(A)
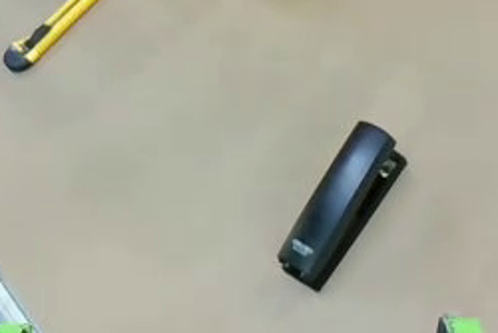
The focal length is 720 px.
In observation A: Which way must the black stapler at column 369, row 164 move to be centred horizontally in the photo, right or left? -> left
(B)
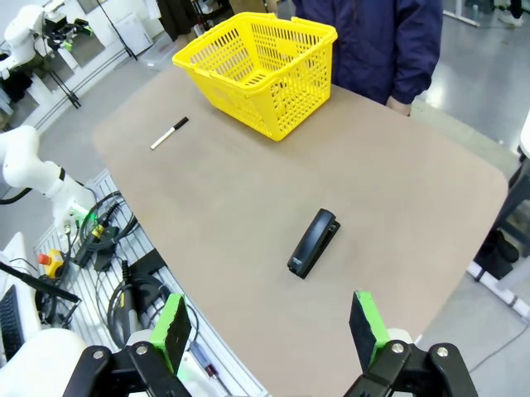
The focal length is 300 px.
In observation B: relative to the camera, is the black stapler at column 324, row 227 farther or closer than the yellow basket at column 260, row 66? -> closer
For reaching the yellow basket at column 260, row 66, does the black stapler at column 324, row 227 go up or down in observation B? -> up
